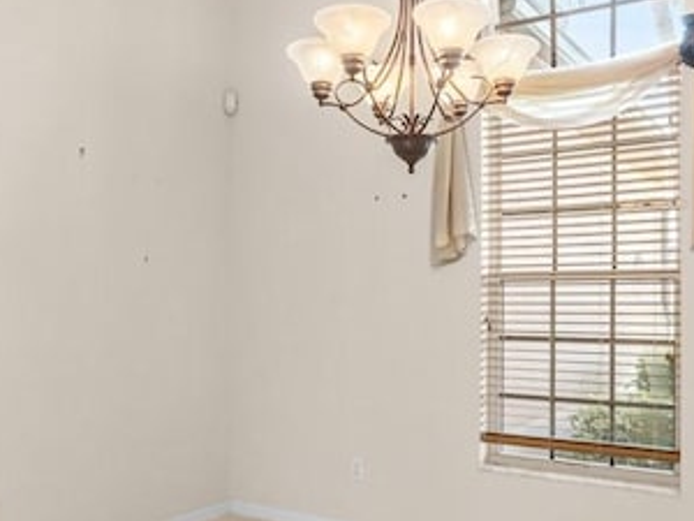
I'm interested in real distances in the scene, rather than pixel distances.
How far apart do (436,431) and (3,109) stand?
243cm

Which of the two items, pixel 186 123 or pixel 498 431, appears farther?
pixel 186 123

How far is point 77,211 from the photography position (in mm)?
3603

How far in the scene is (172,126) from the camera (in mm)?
4099

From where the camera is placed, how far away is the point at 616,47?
3284 millimetres

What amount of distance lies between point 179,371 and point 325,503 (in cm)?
107

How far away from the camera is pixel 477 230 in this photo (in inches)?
137

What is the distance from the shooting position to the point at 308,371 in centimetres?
404

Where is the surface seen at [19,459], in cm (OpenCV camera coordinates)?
(-144, 89, 331)

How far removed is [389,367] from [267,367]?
818 millimetres

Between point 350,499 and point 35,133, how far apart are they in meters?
2.33

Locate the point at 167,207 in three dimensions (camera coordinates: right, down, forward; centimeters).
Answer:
(-95, -27, 405)

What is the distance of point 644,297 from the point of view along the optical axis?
311 centimetres

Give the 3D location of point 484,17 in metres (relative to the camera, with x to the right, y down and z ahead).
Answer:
(0.39, -0.68, 2.13)

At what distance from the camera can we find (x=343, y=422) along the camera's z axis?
389 cm

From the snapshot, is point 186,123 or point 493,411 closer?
point 493,411

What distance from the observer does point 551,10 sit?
3.49m

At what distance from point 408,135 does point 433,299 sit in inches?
56.9

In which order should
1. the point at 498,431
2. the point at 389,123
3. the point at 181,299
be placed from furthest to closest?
the point at 181,299 → the point at 498,431 → the point at 389,123

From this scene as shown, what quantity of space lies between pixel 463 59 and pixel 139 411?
100 inches

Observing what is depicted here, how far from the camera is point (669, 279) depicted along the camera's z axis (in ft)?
10.00

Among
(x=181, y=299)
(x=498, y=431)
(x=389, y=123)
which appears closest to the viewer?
(x=389, y=123)
